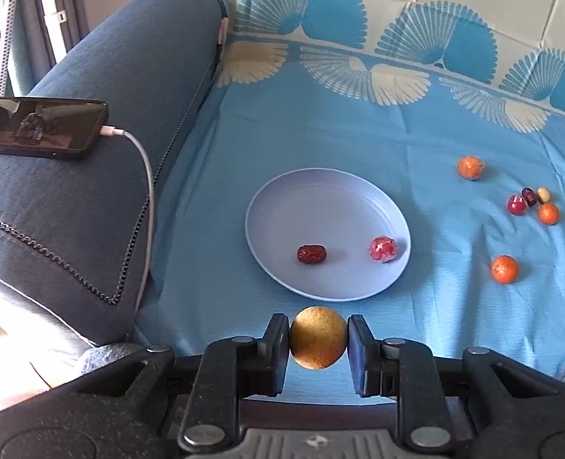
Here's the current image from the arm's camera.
(1) What's the depth of the surface at (301,171) in this frame? Report lengths in cm. No need to be exact. Say it as you would aloud.
Solution: Forty-nine centimetres
(2) Which is the closer of the two, the surface at (18,274) or the surface at (94,243)?
Solution: The surface at (18,274)
(3) depth from camera for the surface at (273,376)
Report lengths in cm. No need to be exact. Say it as you would aloud.
Solution: Ten centimetres
(4) Work out how far the surface at (323,396) is from the camera's viewpoint. Report lengths in cm. No need to be exact. Say it as you would aloud.
Solution: Thirty-five centimetres
